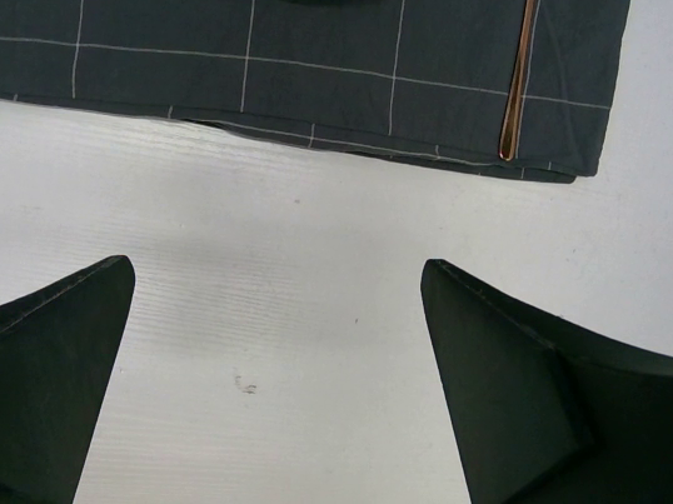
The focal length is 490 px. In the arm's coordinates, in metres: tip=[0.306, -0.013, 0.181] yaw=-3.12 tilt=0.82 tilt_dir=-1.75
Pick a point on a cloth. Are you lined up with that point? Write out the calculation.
Cloth: at (90, 6)
Spot straight below the gripper: (232, 218)
Error right in the image ≈ -0.080 m
Error up in the image ≈ 0.123 m
Image right, in the arm's axes = (cos(yaw), sin(yaw)) = (cos(-3.12), sin(-3.12)) = (-1.000, -0.022)
Image up, in the arm's axes = (-sin(yaw), cos(yaw)) = (0.022, -1.000)
Move = error right × image right + error up × image up = -0.080 × (-1.000, -0.022) + 0.123 × (0.022, -1.000) = (0.083, -0.121) m
Goal = tip + move = (0.306, -0.013) + (0.083, -0.121) = (0.389, -0.134) m
Length of the move = √(0.083² + (-0.121)²) = 0.147 m
Lined up (within 0.02 m)? 0.147 ≥ 0.02, so no
